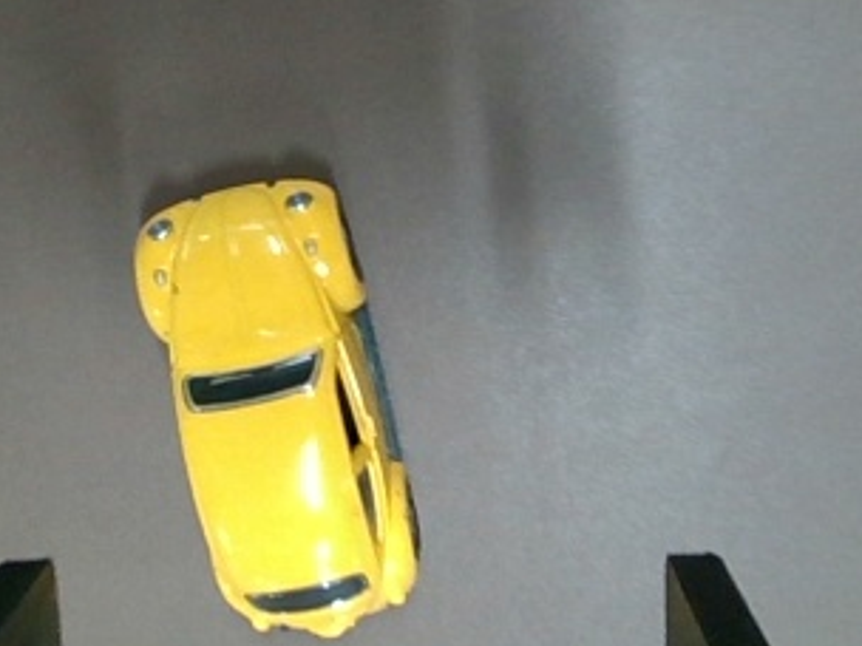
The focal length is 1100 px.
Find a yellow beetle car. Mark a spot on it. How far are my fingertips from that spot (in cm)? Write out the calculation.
Where the fingertips would meet: at (365, 576), depth ≈ 16.4 cm
Yellow beetle car: at (250, 293), depth ≈ 22.0 cm
Forward = object depth − fingertip depth = 22.0 − 16.4 = 5.6 cm
Right of the fingertips ≈ -2.7 cm
Down from the fingertips ≈ -3.7 cm
Total distance = √(forward² + right² + down²) = √(5.6² + (-2.7)² + (-3.7)²) = 7.2 cm
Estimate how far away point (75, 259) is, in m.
0.253
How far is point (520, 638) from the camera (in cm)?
26.5
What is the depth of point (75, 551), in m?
0.263
